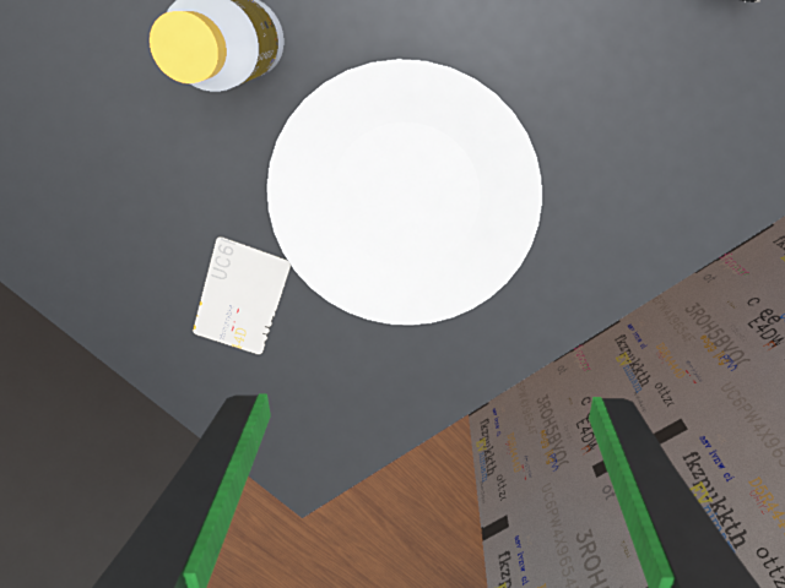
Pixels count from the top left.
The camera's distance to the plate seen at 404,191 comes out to 39 cm.
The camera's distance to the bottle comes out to 25 cm.
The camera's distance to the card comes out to 42 cm.
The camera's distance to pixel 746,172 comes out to 39 cm.
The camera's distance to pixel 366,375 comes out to 46 cm.
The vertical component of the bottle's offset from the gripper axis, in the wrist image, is 5 cm up.
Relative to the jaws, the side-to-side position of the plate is 2 cm left.
